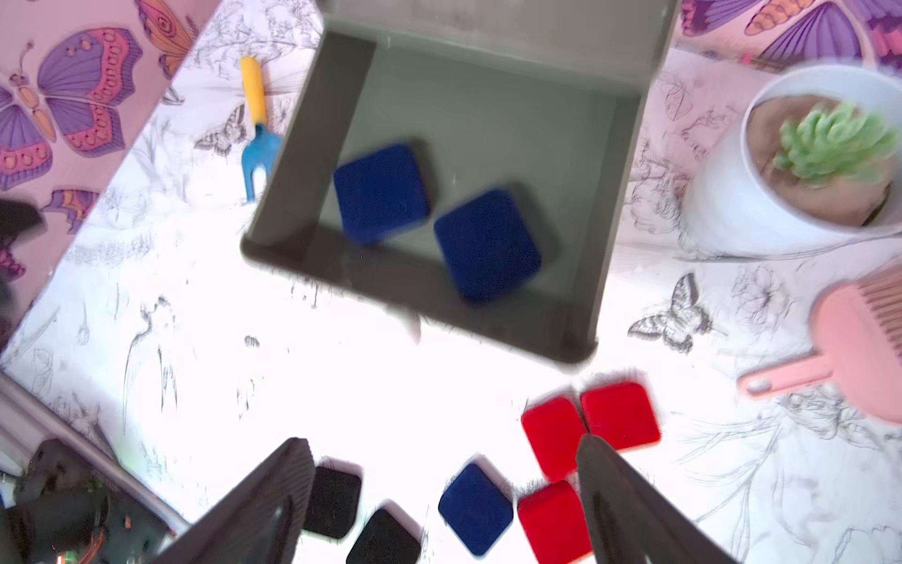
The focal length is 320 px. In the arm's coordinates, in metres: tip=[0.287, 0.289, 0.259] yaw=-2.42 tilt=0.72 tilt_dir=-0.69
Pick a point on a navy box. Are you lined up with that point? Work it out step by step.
Navy box: at (475, 509)
Where the gripper would land if it went straight down: (478, 390)
Offset right in the image ~ -0.004 m
Offset up in the image ~ -0.098 m
Image right, in the arm's axes = (cos(yaw), sin(yaw)) = (cos(-2.42), sin(-2.42)) = (-0.751, -0.661)
Image up, in the arm's axes = (-sin(yaw), cos(yaw)) = (0.661, -0.751)
Move = offset right * image right + offset up * image up = -0.004 * (-0.751, -0.661) + (-0.098) * (0.661, -0.751) = (-0.062, 0.076) m
Goal = tip + move = (0.287, 0.289) + (-0.062, 0.076) = (0.225, 0.365) m
Length of the move = sqrt((-0.062)**2 + 0.076**2) = 0.098 m
Lined up (within 0.02 m)? 0.098 >= 0.02, so no
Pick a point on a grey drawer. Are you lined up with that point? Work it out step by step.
Grey drawer: at (303, 137)
Where the gripper would land if it went straight down: (478, 390)
Offset right in the image ~ -0.102 m
Offset up in the image ~ 0.158 m
Image right, in the arm's axes = (cos(yaw), sin(yaw)) = (cos(-2.42), sin(-2.42)) = (-0.751, -0.661)
Image up, in the arm's axes = (-sin(yaw), cos(yaw)) = (0.661, -0.751)
Move = offset right * image right + offset up * image up = -0.102 * (-0.751, -0.661) + 0.158 * (0.661, -0.751) = (0.181, -0.051) m
Goal = tip + move = (0.287, 0.289) + (0.181, -0.051) = (0.468, 0.238) m
Length of the move = sqrt(0.181**2 + (-0.051)**2) = 0.188 m
Lined up (within 0.02 m)? 0.188 >= 0.02, so no
